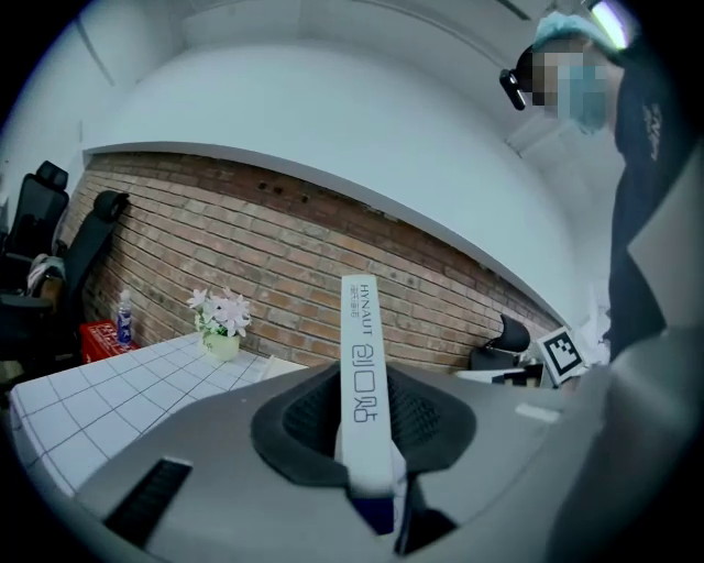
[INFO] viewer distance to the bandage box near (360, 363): 0.08 m
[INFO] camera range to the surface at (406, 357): 0.66 m
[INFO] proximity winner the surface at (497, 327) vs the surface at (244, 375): the surface at (244, 375)
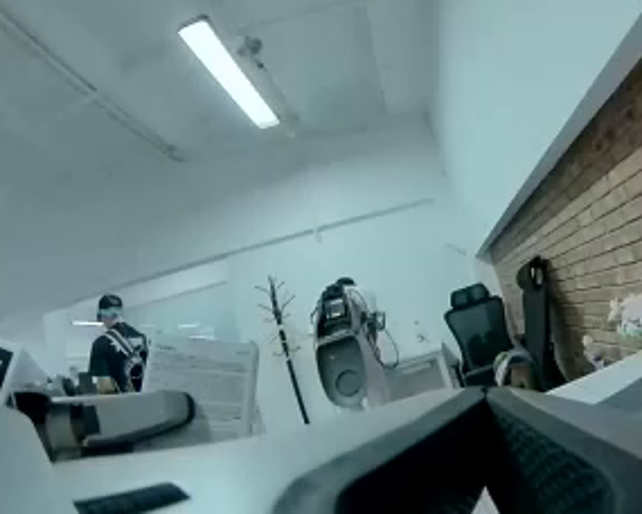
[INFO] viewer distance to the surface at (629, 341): 0.82 m
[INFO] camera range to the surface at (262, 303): 3.70 m
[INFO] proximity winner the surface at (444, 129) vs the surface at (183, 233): the surface at (444, 129)
